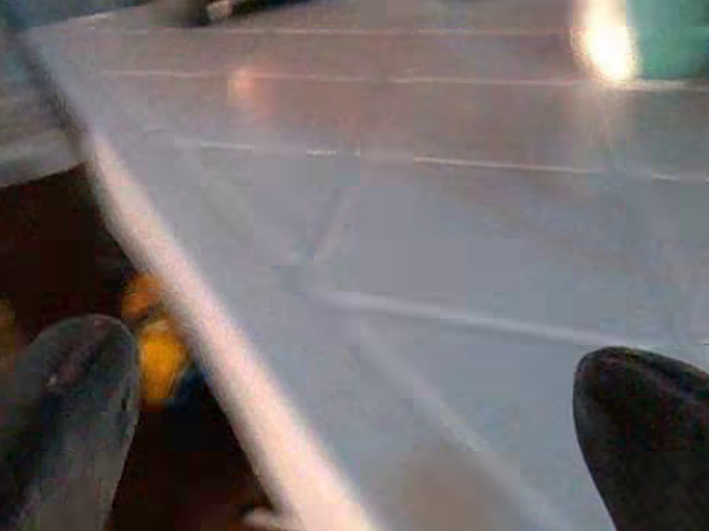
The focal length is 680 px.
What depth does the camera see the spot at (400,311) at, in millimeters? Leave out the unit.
198
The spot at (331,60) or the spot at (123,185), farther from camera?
spot at (331,60)
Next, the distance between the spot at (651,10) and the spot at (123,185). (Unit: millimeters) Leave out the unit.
231
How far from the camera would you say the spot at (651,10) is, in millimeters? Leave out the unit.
289
